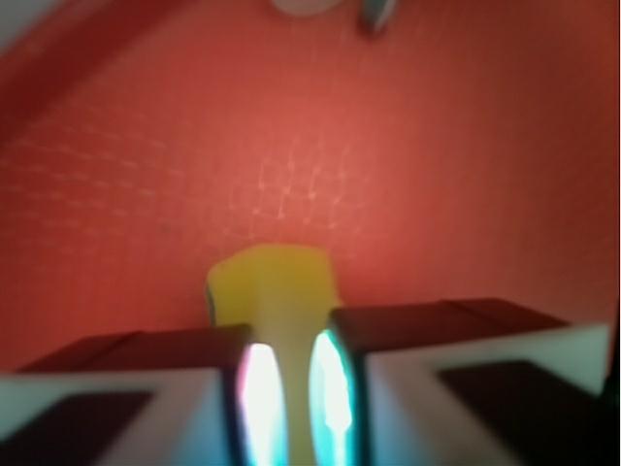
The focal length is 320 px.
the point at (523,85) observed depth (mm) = 105
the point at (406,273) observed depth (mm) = 105
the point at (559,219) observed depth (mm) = 106
